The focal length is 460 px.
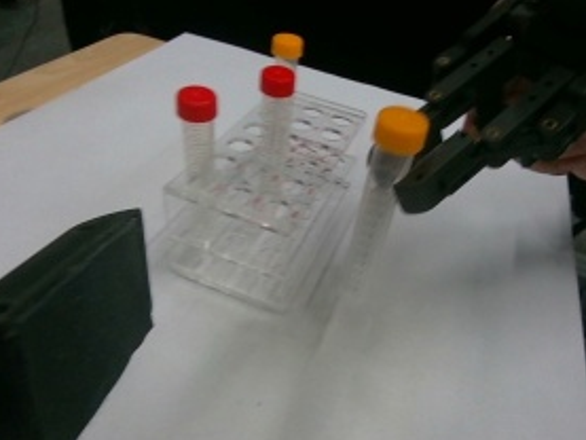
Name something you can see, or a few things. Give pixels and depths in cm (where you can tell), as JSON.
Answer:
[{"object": "clear plastic rack", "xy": [246, 233]}, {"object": "orange cap", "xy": [288, 47], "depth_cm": 32.5}]

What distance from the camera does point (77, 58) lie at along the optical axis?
0.576m

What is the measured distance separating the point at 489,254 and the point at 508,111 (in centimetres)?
19.1

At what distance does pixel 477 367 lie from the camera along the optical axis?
0.277m

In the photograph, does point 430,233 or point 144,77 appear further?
point 144,77

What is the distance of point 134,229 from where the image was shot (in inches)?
3.25

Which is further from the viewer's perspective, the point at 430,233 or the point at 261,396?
the point at 430,233

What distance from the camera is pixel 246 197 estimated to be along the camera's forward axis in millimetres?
269

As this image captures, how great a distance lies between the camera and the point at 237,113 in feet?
1.571

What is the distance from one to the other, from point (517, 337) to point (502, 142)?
169 mm

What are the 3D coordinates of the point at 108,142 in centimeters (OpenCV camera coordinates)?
(-16.2, -6.9, 41.7)

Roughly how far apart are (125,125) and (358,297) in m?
0.276

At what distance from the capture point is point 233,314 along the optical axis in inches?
11.50

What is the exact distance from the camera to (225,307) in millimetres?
295

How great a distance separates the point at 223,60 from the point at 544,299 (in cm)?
44.7

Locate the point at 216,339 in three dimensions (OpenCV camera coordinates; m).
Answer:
(-0.045, 0.071, 0.277)

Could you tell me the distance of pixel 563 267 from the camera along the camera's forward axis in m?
0.351

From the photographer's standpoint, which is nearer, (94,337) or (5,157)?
(94,337)
